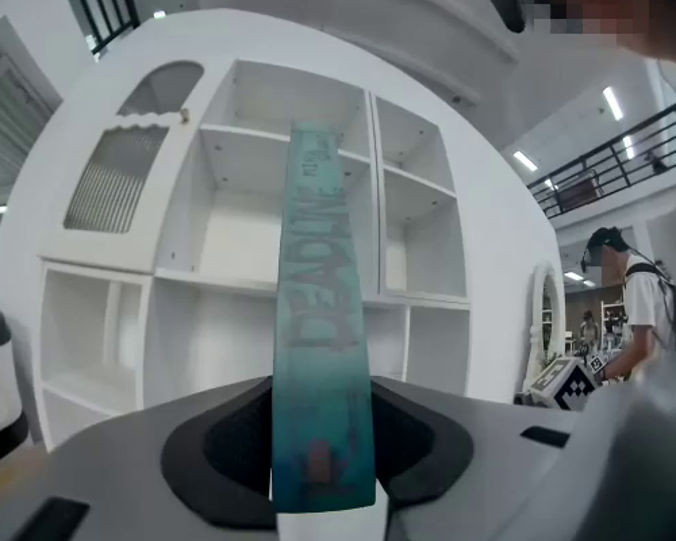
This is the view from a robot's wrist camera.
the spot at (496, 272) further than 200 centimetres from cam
No.

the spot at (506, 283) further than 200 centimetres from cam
No.

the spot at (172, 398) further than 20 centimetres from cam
Yes.

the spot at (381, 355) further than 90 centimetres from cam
No.

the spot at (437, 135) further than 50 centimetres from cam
Yes.

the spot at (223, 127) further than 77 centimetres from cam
No.

